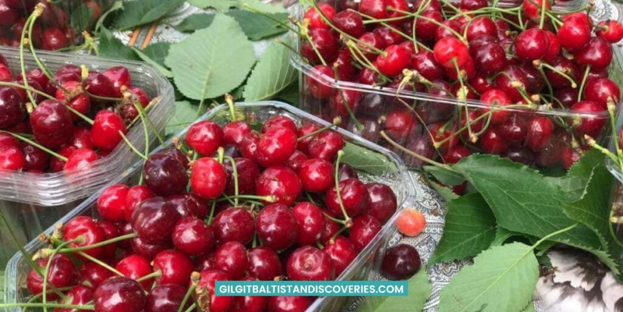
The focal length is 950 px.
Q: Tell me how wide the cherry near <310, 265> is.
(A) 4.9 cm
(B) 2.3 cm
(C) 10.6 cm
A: B
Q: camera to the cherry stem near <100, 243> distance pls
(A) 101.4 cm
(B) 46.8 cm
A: B
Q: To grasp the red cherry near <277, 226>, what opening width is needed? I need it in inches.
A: 0.9 in
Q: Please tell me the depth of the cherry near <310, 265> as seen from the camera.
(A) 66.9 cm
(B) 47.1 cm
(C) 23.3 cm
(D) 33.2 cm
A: B
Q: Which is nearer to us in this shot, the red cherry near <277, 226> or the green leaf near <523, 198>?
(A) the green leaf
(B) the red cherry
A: B
